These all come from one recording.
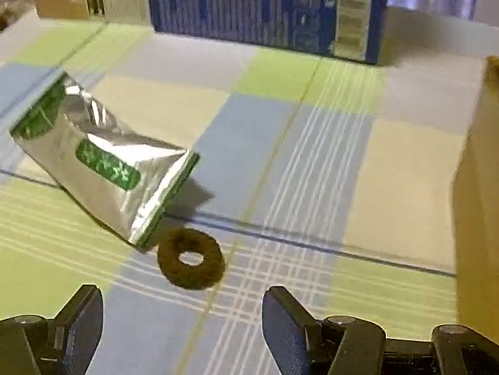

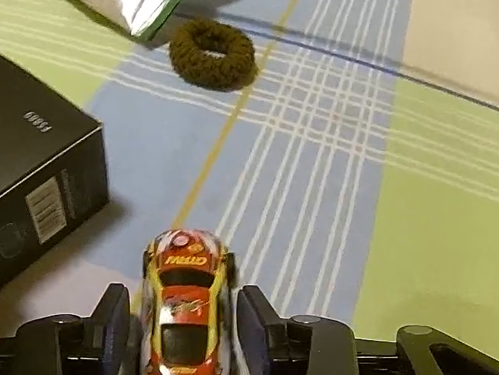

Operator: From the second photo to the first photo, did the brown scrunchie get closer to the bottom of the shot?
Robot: yes
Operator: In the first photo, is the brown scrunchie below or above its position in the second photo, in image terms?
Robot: below
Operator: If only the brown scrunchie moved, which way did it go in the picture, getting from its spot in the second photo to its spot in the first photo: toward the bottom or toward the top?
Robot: toward the bottom
